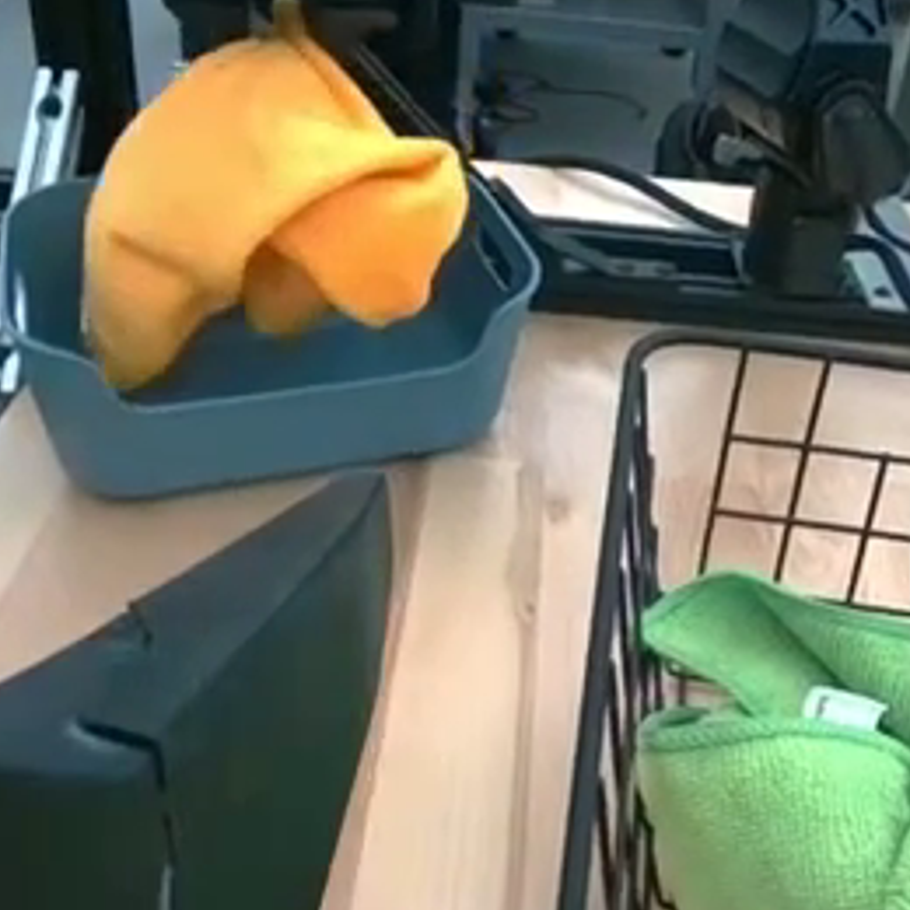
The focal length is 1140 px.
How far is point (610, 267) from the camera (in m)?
0.571
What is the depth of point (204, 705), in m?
0.062
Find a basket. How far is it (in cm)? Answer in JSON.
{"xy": [883, 425], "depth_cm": 52.1}
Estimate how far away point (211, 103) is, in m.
0.405
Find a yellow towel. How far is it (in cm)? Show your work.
Position in the image: (285, 211)
Endpoints: (135, 119), (323, 307)
Size in the image = √((323 - 135)² + (307 - 119)²) = 266 px
Real size ≈ 9.6 cm
Distance from the camera = focal length × real size / size in the image = 1140 × 9.6 / 266 = 41.1 cm
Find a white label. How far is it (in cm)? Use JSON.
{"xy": [827, 705], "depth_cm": 25.4}
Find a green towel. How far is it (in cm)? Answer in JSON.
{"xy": [827, 848], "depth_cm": 22.4}
